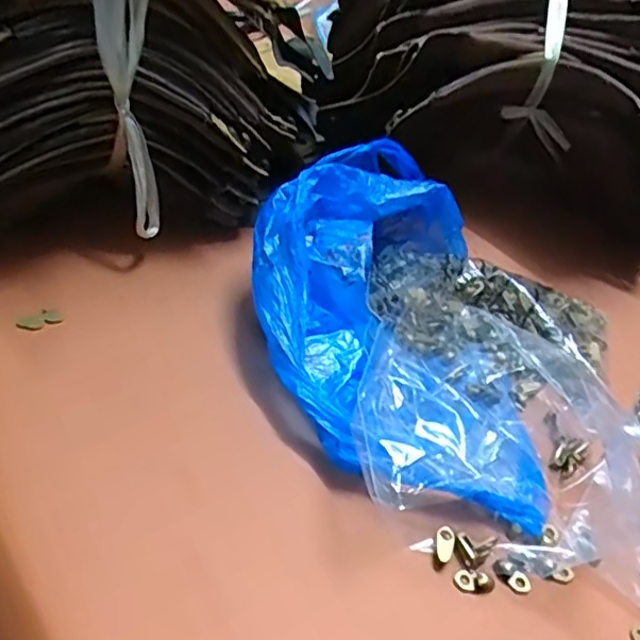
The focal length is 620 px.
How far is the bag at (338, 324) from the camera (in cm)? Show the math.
Edges: (383, 138), (504, 517)
Real size ≈ 23.3 cm
Apparent size = √((504 − 383)² + (517 − 138)²) = 398 px
Depth = focal length × real size / apparent size = 620 × 23.3 / 398 = 36.3 cm
